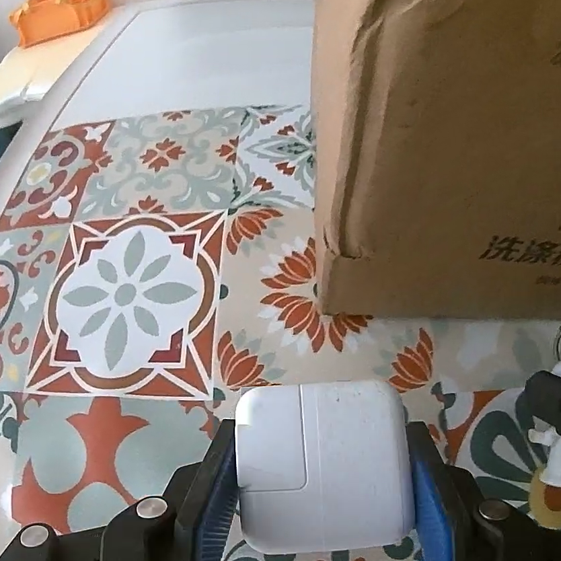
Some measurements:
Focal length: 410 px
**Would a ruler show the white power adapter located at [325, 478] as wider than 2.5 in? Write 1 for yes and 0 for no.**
0

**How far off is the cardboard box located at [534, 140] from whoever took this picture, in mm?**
It's roughly 86 mm from the lens.

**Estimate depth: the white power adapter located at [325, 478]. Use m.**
Close to 0.09 m.

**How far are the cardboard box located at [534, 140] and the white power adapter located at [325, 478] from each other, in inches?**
Looks like 4 in.

